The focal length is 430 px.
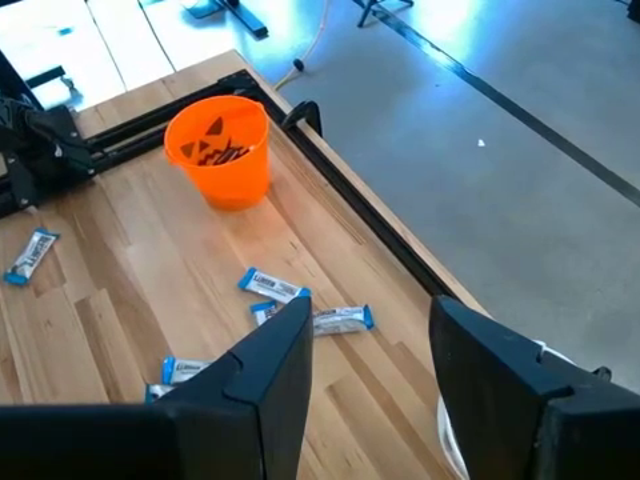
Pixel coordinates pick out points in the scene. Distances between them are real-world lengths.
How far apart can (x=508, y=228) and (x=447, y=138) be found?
535 mm

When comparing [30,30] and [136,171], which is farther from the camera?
[30,30]

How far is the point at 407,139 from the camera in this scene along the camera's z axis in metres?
1.96

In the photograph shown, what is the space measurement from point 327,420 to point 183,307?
244 mm

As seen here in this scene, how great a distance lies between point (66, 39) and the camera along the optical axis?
2.58 m

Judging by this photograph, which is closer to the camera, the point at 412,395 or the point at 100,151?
the point at 412,395

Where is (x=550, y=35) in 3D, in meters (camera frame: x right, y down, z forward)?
(1.276, -1.136, 2.328)

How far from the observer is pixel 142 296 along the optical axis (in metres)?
0.60

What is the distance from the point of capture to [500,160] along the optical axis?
6.041 ft

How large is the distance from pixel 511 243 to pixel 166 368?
1421mm

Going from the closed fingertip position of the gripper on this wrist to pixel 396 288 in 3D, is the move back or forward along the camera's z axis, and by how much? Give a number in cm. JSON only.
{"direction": "forward", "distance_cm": 47.4}

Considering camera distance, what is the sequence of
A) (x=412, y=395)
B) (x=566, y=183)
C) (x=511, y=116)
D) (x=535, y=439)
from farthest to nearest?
(x=511, y=116), (x=566, y=183), (x=412, y=395), (x=535, y=439)

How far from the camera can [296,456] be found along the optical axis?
0.09 metres

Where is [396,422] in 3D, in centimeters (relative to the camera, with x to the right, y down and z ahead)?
(8.8, 20.8, 49.0)

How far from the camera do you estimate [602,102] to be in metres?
2.00

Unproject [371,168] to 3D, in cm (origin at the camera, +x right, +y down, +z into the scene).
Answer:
(22.5, -31.0, 187.6)

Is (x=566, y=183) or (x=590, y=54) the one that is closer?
(x=566, y=183)

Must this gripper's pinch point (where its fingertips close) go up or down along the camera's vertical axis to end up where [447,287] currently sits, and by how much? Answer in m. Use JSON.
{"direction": "down", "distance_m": 0.044}

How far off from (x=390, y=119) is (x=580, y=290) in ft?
3.62

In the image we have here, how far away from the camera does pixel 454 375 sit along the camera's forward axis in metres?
0.09

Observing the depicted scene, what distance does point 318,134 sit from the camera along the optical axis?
2.636 feet

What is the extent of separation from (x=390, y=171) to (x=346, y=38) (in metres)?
1.04

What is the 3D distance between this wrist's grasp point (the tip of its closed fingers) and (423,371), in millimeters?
447

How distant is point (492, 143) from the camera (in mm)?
1900

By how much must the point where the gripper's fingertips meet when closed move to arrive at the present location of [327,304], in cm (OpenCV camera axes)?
(-0.5, 6.8, 46.9)

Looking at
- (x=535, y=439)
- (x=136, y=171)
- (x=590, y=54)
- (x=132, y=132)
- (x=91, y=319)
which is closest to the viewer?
(x=535, y=439)

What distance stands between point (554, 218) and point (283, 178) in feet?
4.47
